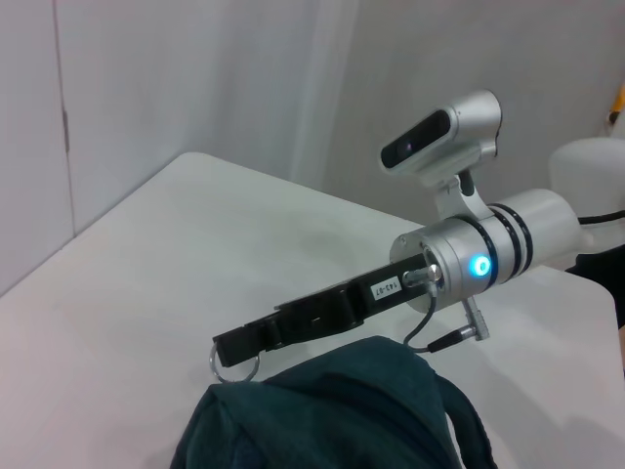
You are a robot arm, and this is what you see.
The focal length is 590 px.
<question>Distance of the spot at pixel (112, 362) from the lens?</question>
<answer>The spot at pixel (112, 362) sits about 51.2 centimeters away.</answer>
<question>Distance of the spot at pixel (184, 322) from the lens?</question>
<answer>The spot at pixel (184, 322) sits about 56.2 centimeters away.</answer>
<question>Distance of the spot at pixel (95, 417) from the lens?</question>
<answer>The spot at pixel (95, 417) sits about 46.9 centimeters away.</answer>
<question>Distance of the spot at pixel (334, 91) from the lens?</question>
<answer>The spot at pixel (334, 91) sits about 142.6 centimeters away.</answer>
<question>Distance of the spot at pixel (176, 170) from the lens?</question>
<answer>The spot at pixel (176, 170) sits about 75.7 centimeters away.</answer>
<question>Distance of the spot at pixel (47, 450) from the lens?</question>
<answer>The spot at pixel (47, 450) sits about 44.0 centimeters away.</answer>
